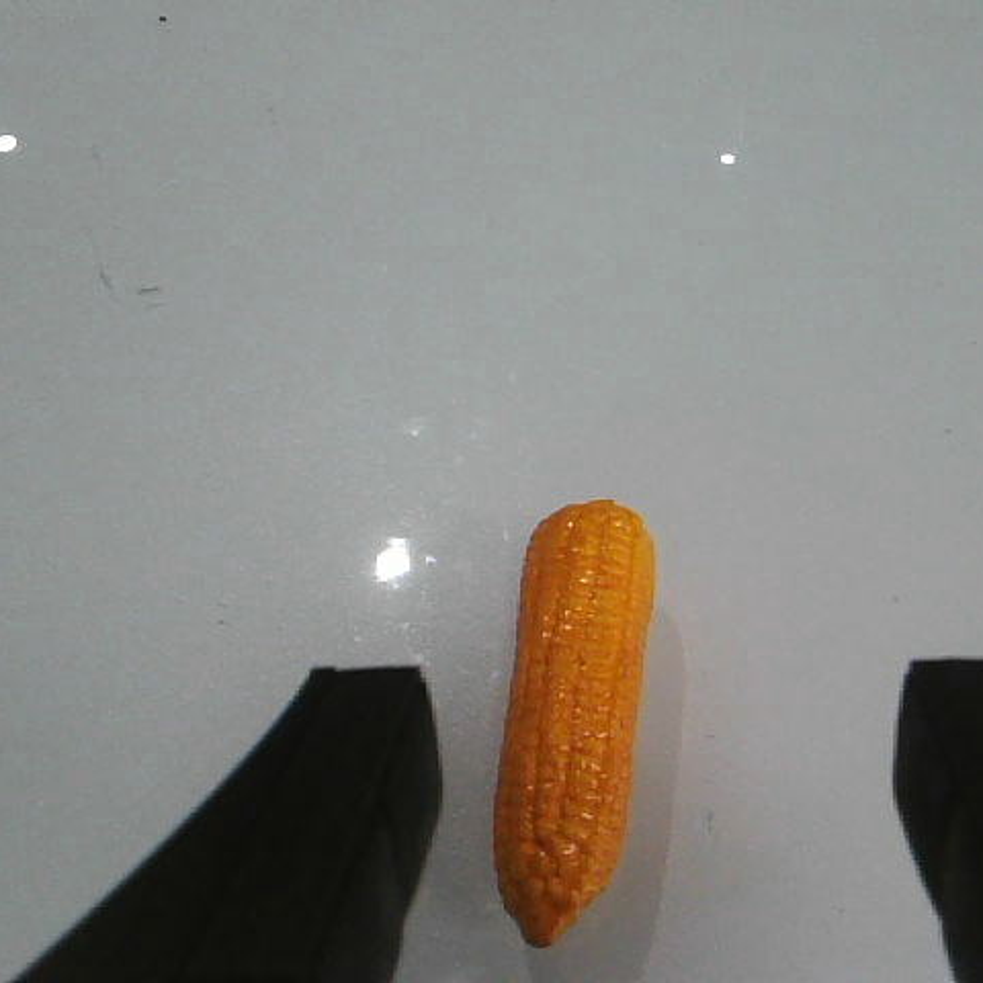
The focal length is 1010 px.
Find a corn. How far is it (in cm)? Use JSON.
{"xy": [588, 582], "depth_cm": 31.9}
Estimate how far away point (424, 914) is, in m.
0.303
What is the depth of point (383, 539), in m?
0.378
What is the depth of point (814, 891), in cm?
30.8
